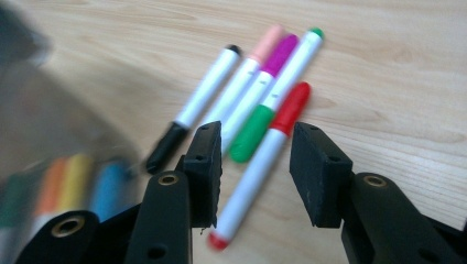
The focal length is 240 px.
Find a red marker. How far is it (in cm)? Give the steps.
Position in the image: (242, 198)
Edge pixels: (214, 247), (306, 83)
Size in the image = sqrt((306 - 214)^2 + (247 - 83)^2) = 188 px
Physical size: about 13.4 cm
Distance from the camera = focal length * physical size / size in the image = 240 * 13.4 / 188 = 17.1 cm
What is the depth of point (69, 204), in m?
0.181
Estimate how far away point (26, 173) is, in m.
0.224
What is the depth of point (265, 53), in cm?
20.3
